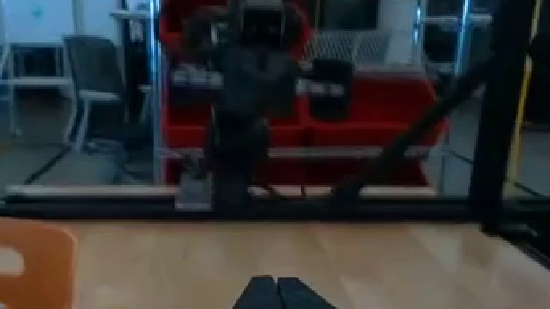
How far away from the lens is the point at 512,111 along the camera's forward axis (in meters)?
0.73

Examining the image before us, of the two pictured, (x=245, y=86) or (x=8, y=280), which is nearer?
(x=8, y=280)

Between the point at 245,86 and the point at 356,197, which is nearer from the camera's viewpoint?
the point at 245,86

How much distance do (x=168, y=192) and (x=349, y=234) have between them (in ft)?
0.98

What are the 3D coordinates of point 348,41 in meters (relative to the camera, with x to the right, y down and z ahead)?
(0.307, -0.481, 2.343)

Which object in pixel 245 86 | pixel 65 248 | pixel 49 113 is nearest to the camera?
pixel 65 248

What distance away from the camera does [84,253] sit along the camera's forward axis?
61.0 cm

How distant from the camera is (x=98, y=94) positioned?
9.970 ft

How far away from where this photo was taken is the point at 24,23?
14.656 feet

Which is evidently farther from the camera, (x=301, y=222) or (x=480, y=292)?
(x=301, y=222)

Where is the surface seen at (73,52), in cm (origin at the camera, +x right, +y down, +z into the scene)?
(-123.0, -61.9, 313.7)

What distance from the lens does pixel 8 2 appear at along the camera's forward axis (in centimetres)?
441.1

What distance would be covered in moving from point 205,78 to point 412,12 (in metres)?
2.19

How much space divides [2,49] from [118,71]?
208.1cm

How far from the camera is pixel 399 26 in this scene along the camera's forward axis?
2522 mm

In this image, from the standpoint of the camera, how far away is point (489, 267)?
2.041 ft

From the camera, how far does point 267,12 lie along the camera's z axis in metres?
0.55

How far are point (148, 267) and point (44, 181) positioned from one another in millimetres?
3144

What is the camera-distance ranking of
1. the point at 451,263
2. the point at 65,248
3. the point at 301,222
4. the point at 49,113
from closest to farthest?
the point at 65,248, the point at 451,263, the point at 301,222, the point at 49,113

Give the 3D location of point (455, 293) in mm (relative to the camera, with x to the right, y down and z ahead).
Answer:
(189, 147, 553)

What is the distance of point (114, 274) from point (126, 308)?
3.11 inches

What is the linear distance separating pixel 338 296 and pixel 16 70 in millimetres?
4870

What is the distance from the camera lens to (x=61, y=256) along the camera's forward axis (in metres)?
0.35
